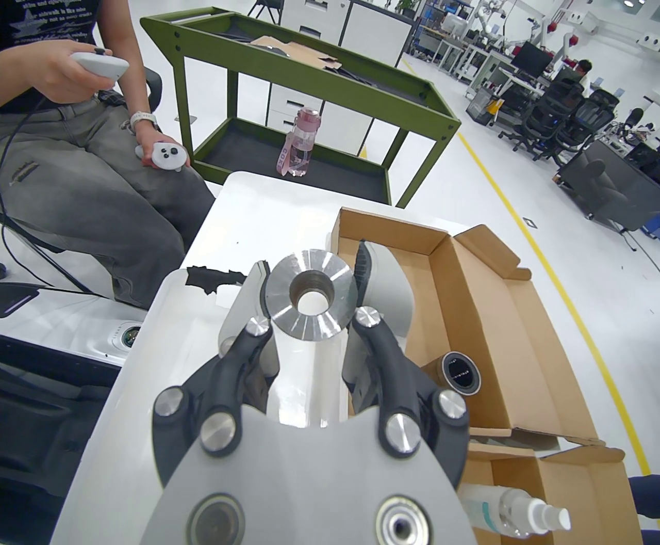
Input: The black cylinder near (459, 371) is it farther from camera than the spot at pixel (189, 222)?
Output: Nope
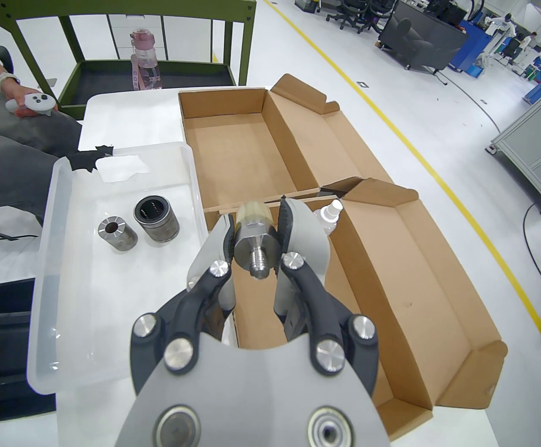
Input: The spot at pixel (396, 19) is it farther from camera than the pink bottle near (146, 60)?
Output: Yep
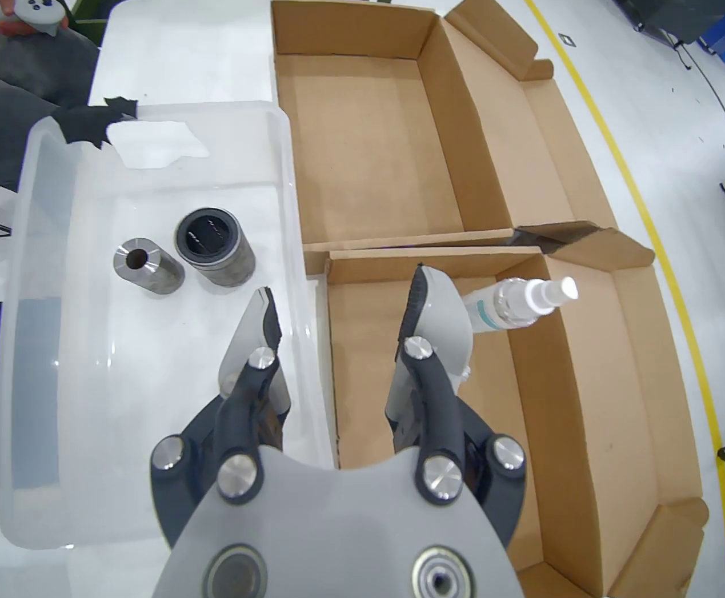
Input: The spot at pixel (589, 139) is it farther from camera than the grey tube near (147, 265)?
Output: Yep
